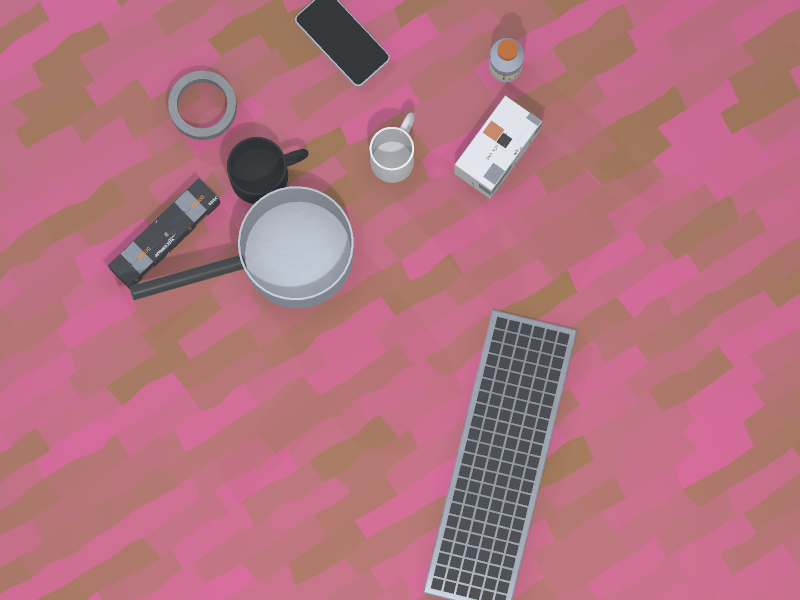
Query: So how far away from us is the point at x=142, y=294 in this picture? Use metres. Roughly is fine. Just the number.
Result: 4.5
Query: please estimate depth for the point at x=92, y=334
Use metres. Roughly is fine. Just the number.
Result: 4.6
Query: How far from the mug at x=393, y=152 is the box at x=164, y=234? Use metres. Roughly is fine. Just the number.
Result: 0.4
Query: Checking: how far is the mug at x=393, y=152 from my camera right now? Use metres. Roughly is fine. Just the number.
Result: 4.7
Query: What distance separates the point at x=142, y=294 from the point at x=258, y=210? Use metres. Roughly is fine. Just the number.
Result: 0.2
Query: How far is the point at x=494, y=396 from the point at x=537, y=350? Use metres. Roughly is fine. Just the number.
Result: 0.1
